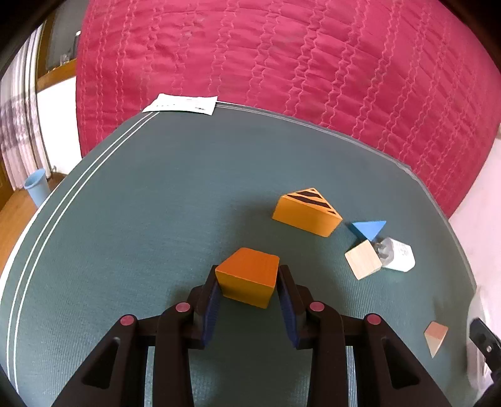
**In photo terms, if a rope tied to the blue triangle is pulled rightwards, does the blue triangle move away from the centre or toward the centre? Return JSON.**
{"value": "away from the centre"}

**Suppose the white charger plug stays put and the striped orange wedge is blown toward it. Would the striped orange wedge drift to the right in the photo? Return JSON.**
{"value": "yes"}

**Pulled directly away from the camera, would the orange wooden block seen at (247, 276) lead the way ahead of the striped orange wedge? Return JSON.**
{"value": "no"}

**In a nearest-first ordering of the white charger plug and the orange wooden block seen at (247, 276) by distance from the camera, would placing the orange wooden block seen at (247, 276) second be wrong or correct? Return JSON.**
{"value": "wrong"}

**Which vertical line of a 3x3 composition grid lies closer to the blue triangle: left or right? Return JSON.**
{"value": "right"}

**Approaching the white charger plug to sweep it apart from the orange wooden block seen at (247, 276): come at it from the left or right, in camera terms? Return JSON.**
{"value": "left"}

